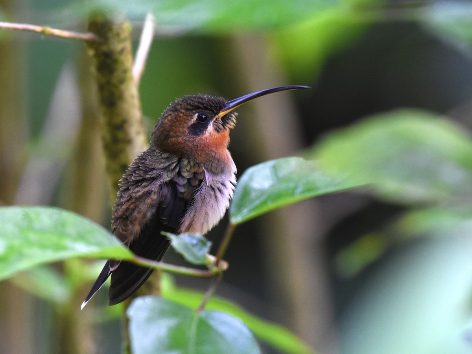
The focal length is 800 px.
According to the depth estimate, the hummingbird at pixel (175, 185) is 257mm from the camera.
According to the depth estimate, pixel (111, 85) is 262mm from the camera.
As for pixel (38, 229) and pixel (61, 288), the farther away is pixel (61, 288).
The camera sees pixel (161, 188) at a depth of 254mm.
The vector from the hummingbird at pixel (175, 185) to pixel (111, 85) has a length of 39mm.
